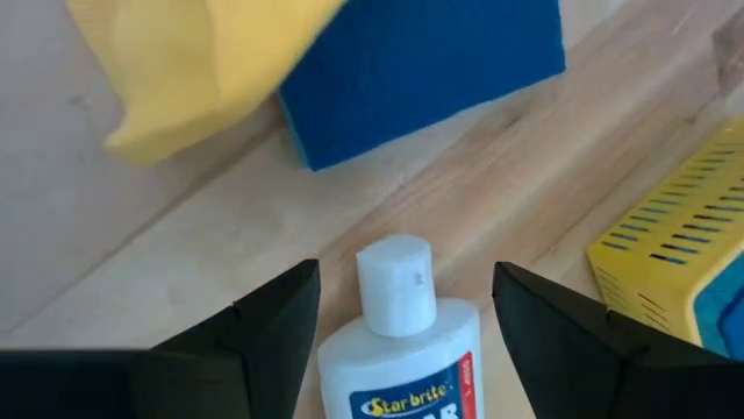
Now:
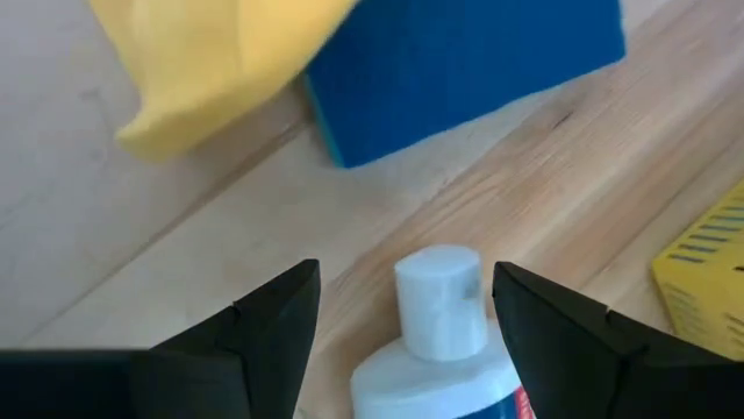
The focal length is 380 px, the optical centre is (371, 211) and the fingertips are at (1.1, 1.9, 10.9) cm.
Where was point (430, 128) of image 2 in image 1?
[390, 134]
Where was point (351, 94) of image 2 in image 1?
[319, 103]
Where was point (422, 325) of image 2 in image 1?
[380, 306]
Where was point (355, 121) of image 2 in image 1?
[322, 127]
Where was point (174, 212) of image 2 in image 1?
[156, 207]
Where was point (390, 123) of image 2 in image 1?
[353, 129]
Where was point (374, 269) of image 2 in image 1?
[340, 256]
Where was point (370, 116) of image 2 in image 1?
[336, 123]
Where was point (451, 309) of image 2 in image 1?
[405, 292]
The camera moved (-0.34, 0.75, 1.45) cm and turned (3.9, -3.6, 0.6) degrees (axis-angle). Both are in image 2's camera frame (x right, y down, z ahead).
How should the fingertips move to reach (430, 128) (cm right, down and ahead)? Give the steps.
In image 1: (390, 134)
Lens distortion: small
With the camera's turn undone = (390, 134) rotated by (-3.9, 3.6, -0.6) degrees = (413, 160)
Parallax in y = 160 - 128 = 32 px
Pixels from centre = 160 - 211 = -51 px
Depth = (focal length * move down - pixels from centre * move ahead) / parallax = (380 * 0.75 - (-51) * 1.45) / 32 = (285 - (-73.95)) / 32 = 358.95 / 32 = 11.2 cm
Right of the camera = (x - centre x) * depth / focal length = (430 - 371) * 11.2 / 380 = 1.7 cm
Down from the camera = (y - centre y) * depth / focal length = (128 - 211) * 11.2 / 380 = -2.4 cm
Offset = (right, down, depth) - fingertips = (1.7, -2.4, 11.2) - (1.1, 1.9, 10.9) = (0.6, -4.3, 0.3) cm
If I closed now, would that point be between the fingertips? no
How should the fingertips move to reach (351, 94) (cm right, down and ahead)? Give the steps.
In image 1: (319, 103)
Lens distortion: small
With the camera's turn undone = (319, 103) rotated by (-3.9, 3.6, -0.6) degrees = (343, 131)
Parallax in y = 131 - 94 = 37 px
Pixels from centre = 131 - 211 = -80 px
Depth = (focal length * move down - pixels from centre * move ahead) / parallax = (380 * 0.75 - (-80) * 1.45) / 37 = (285 - (-116)) / 37 = 401 / 37 = 10.8 cm
Right of the camera = (x - centre x) * depth / focal length = (351 - 371) * 10.8 / 380 = -0.6 cm
Down from the camera = (y - centre y) * depth / focal length = (94 - 211) * 10.8 / 380 = -3.3 cm
Offset = (right, down, depth) - fingertips = (-0.6, -3.3, 10.8) - (1.1, 1.9, 10.9) = (-1.7, -5.2, -0.1) cm
If I closed now, would that point be between the fingertips? no
